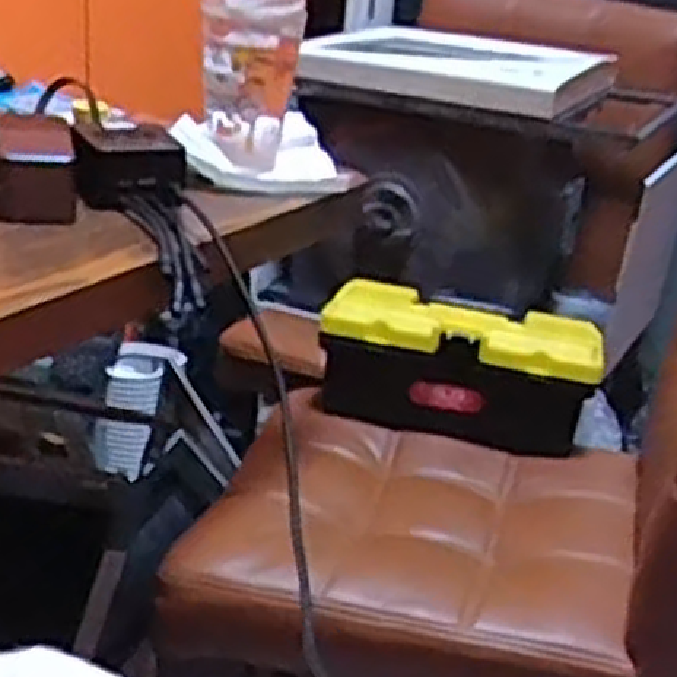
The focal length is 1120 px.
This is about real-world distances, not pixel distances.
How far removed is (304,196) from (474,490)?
355 millimetres

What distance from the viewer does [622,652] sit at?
88.5cm

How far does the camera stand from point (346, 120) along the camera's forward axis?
1.330 meters

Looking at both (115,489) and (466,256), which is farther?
(466,256)

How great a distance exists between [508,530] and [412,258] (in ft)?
1.445

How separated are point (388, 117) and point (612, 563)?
573 mm

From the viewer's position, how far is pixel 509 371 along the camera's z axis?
1.128 metres

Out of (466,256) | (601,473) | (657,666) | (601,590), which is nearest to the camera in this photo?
(657,666)

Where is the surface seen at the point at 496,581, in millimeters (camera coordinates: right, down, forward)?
(144, 220, 994)

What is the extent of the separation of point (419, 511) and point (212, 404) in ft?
1.536

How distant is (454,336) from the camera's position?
44.45 inches

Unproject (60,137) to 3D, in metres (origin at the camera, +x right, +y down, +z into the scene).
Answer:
(-0.210, -0.150, 0.874)

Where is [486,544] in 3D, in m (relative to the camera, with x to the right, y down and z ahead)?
(0.140, 0.195, 1.039)

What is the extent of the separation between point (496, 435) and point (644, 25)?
563 millimetres

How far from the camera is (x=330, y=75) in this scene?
1.299m

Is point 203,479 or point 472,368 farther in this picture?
point 203,479

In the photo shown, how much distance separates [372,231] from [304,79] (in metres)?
0.193

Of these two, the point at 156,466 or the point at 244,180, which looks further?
the point at 156,466

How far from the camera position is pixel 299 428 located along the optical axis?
3.900 feet

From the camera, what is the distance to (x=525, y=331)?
3.787ft

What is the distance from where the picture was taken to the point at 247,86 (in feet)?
3.046

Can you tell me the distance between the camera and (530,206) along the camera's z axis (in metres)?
1.317

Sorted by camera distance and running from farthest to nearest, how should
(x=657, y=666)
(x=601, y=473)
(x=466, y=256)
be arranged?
(x=466, y=256), (x=601, y=473), (x=657, y=666)
